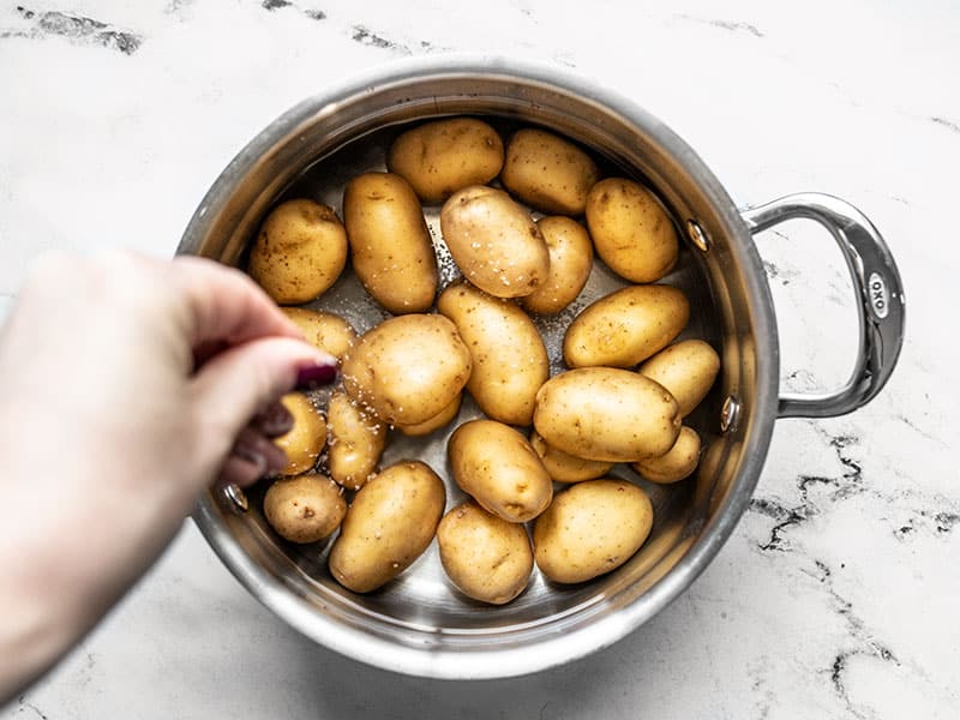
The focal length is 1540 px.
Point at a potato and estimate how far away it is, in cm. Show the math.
Position in the image: (606, 414)
Endpoints: (534, 407), (679, 424)
Apparent size = √((679 - 534)² + (424 - 407)²) = 146 px
True size ≈ 6.4 cm
Distance = focal length · true size / apparent size = 1540 · 6.4 / 146 = 67.5 cm
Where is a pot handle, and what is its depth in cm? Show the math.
Position in the image: (867, 288)
Endpoints: (826, 195), (869, 401)
Apparent size = √((869 - 826)² + (401 - 195)²) = 210 px
True size ≈ 8.7 cm
Distance = focal length · true size / apparent size = 1540 · 8.7 / 210 = 63.8 cm
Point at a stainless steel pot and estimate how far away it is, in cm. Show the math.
Position in the image: (718, 315)
Endpoints: (358, 657), (682, 141)
Apparent size = √((682 - 358)² + (657 - 141)²) = 609 px
True size ≈ 26.8 cm
Distance = focal length · true size / apparent size = 1540 · 26.8 / 609 = 67.8 cm
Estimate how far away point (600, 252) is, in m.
0.727
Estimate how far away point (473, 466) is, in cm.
68.6
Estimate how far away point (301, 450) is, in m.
0.691
